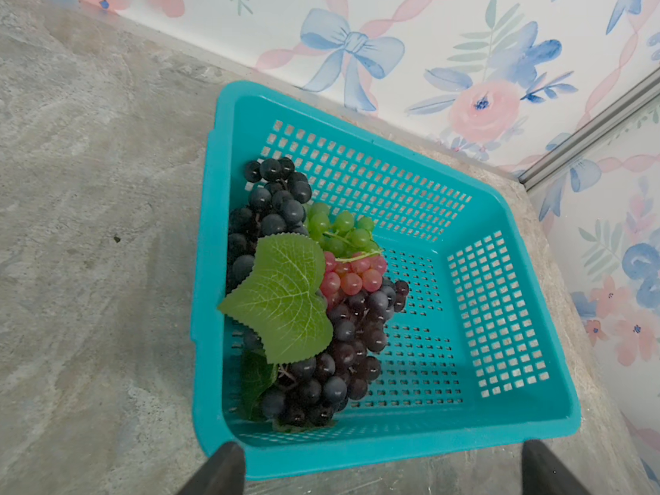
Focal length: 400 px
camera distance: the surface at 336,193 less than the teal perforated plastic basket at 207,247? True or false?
false
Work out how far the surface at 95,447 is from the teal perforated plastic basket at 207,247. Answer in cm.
about 13.5 centimeters
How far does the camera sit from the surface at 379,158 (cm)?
about 38.8 centimeters
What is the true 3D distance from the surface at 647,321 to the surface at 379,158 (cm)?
about 56.5 centimeters
